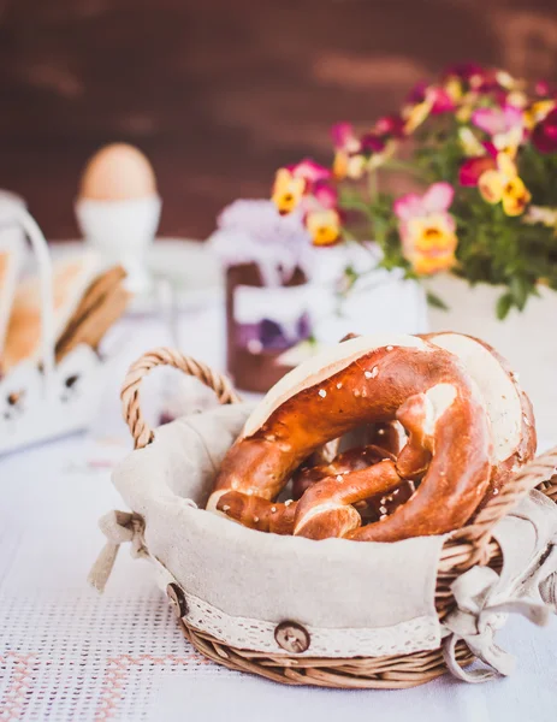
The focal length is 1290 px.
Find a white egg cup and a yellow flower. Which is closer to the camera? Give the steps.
White egg cup: pixel (122, 234), depth ≈ 91.8 cm
Yellow flower: pixel (504, 187), depth ≈ 65.5 cm
Depths: 65.5 < 91.8
Answer: yellow flower
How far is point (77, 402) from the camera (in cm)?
74.6
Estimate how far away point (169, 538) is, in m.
0.499
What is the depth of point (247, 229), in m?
0.755
